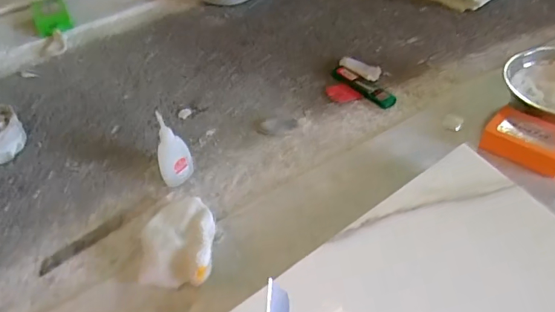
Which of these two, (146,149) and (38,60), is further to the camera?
(38,60)

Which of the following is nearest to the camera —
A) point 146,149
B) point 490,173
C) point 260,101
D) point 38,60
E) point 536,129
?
point 490,173

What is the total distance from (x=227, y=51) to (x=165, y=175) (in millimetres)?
309

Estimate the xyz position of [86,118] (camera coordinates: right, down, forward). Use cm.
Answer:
(-28.0, -5.4, 70.3)

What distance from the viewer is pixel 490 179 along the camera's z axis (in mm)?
516

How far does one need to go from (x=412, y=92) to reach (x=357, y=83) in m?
0.083

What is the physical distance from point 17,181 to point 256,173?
31.6 cm

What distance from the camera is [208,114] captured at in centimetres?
70.5

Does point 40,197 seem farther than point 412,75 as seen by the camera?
No

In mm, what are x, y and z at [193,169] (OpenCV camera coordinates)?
(-108, 17, 615)

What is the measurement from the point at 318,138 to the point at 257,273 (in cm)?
22.3

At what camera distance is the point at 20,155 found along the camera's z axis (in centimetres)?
65.9

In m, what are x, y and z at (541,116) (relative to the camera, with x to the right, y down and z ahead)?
(0.325, -0.049, 0.590)

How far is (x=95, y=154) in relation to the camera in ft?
2.123

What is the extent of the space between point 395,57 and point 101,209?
1.664ft

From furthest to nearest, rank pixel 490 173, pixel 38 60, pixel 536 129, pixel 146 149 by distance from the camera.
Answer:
pixel 38 60 → pixel 146 149 → pixel 536 129 → pixel 490 173

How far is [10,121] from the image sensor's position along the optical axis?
646 mm

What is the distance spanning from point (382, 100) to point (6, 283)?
0.520 meters

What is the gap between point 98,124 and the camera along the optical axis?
27.23 inches

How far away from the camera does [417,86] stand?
730mm

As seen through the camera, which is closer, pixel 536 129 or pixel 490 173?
pixel 490 173

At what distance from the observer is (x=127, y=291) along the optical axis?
480 mm

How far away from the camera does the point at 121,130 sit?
0.678 meters
